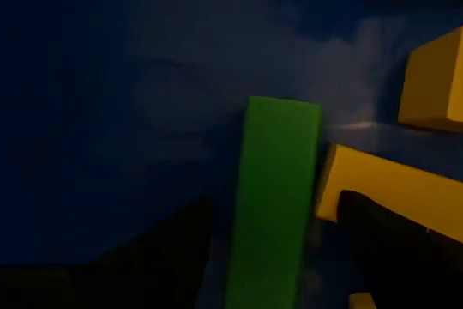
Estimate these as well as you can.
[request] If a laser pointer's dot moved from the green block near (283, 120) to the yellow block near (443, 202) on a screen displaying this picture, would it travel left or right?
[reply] Right.
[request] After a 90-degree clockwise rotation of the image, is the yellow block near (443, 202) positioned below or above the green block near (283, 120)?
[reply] Below.
